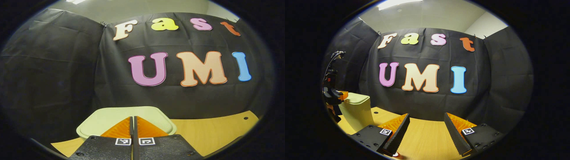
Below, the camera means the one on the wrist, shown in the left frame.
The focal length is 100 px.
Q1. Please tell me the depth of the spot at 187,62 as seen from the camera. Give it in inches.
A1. That's 21.7in.

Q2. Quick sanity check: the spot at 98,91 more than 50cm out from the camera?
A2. yes

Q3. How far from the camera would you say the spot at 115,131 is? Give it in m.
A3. 0.090m.

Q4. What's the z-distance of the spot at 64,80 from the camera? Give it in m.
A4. 0.470m or so.

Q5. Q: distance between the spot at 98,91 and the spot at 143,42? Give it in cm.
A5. About 62.4cm apart.

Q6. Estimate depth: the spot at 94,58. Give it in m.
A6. It's 0.759m away.

